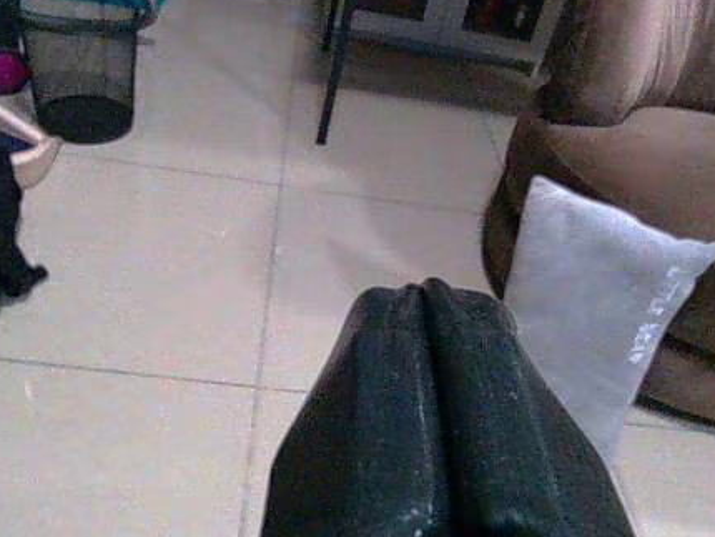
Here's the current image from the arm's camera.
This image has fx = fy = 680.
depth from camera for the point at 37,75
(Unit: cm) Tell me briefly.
It's roughly 133.4 cm from the lens.

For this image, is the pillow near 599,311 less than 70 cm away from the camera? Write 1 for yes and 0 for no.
0

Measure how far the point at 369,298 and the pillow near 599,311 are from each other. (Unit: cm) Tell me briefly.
It's about 86.5 cm.

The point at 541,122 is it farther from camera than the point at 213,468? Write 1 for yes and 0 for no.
1

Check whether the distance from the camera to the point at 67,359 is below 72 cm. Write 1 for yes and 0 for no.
0

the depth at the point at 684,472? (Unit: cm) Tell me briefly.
Close to 104.2 cm.

